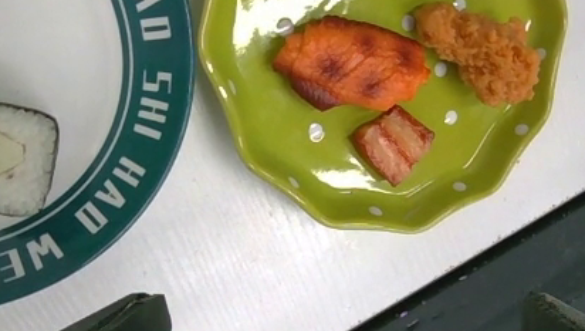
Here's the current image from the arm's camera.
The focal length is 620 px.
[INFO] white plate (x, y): (151,57)
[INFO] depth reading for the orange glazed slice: 28.3 centimeters.
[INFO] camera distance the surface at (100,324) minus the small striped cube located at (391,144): -18.8 centimeters.
